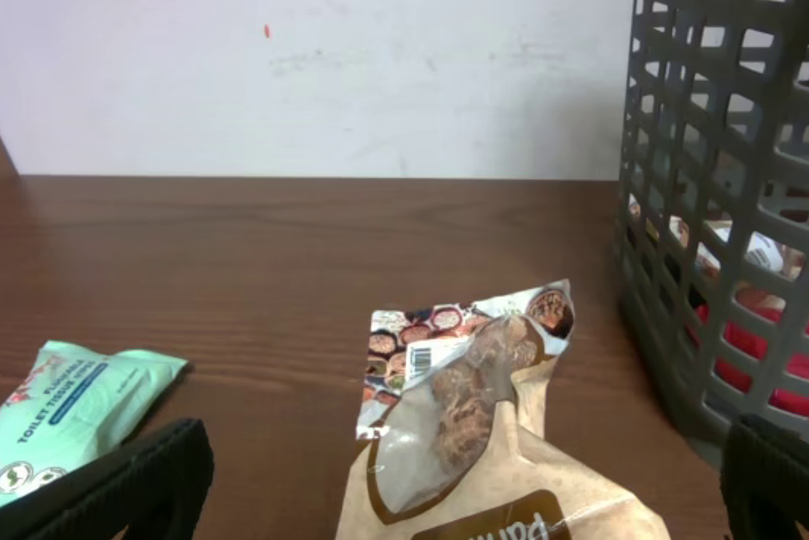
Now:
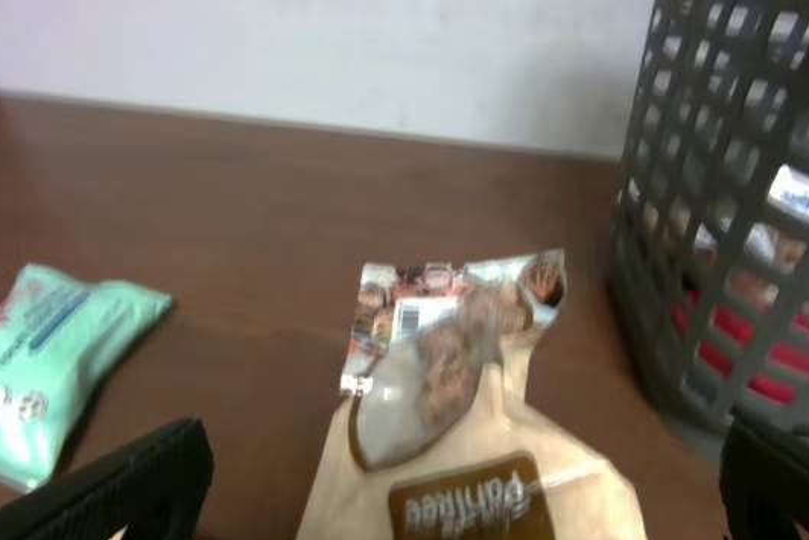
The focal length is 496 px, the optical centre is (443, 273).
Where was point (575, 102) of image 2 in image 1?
[569, 131]
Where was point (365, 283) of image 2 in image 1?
[375, 330]
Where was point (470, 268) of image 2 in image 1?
[478, 306]
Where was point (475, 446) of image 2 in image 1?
[494, 488]
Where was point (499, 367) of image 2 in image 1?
[513, 404]
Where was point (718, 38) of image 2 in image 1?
[693, 60]
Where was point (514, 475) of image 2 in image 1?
[537, 516]
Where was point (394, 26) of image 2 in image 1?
[386, 78]
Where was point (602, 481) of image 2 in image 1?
[629, 516]
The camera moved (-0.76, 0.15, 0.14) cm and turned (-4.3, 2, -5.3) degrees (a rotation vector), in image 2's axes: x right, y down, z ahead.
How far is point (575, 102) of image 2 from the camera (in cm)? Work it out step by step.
Same point in image 1: (569, 131)
Lens distortion: small
With the camera's turn undone = (569, 131) rotated by (4.3, -2, 5.3) degrees = (568, 103)
Shift in x = 568 - 575 = -7 px, too small to triangulate
Depth by eye ≈ 56.9 cm
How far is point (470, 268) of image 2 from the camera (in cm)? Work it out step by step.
Same point in image 1: (478, 306)
Lens distortion: small
With the camera's turn undone = (478, 306) rotated by (4.3, -2, 5.3) degrees = (459, 271)
Shift in x = 459 - 470 = -11 px
Pixels from centre = 459 - 443 = 16 px
Depth = (focal length × move right - pixels from centre × move ahead) / shift = (496 × (-0.76) - 16 × 0.14) / (-11) = (-376.96 - 2.24) / (-11) = -379.2 / (-11) = 34.5 cm
